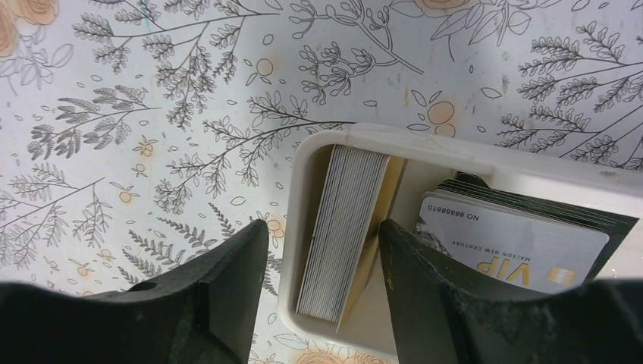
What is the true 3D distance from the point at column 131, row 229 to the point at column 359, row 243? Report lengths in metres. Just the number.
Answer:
0.179
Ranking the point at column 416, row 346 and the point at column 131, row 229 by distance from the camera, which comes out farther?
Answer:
point at column 131, row 229
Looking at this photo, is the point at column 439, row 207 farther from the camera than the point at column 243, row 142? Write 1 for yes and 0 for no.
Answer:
0
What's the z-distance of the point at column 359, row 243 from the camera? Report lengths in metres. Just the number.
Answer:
0.134
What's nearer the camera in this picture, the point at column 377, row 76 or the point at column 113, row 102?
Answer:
point at column 377, row 76
